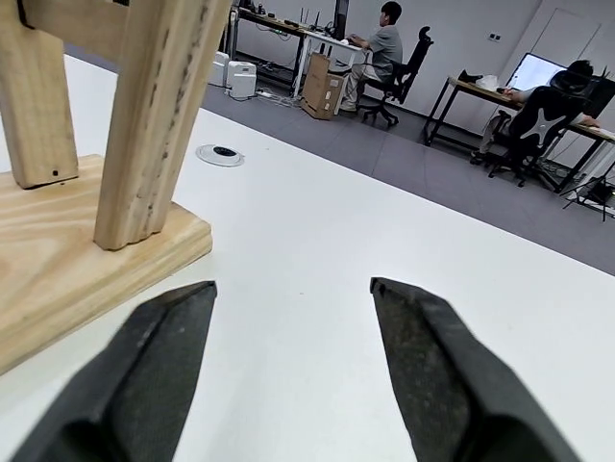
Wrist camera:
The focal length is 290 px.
In this image, the depth of the point at x=133, y=248 is roughly 18 centimeters.
Ranking the point at x=130, y=283 and the point at x=188, y=373 by depth, the farther comes out as the point at x=130, y=283.
The distance separating the point at x=188, y=373 and the point at x=133, y=248 is roughly 13 centimeters.
In this photo, of the point at x=602, y=412 and the point at x=23, y=397, the one closer to the camera is the point at x=23, y=397.
From the lens, the point at x=112, y=274 is about 16 centimeters away.
The depth of the point at x=146, y=204 is 17 centimeters.
The point at x=130, y=283 lies at a distance from the point at x=602, y=412 of about 32 centimeters.
distance from the point at x=146, y=204 to the point at x=23, y=397 is roughly 11 centimeters
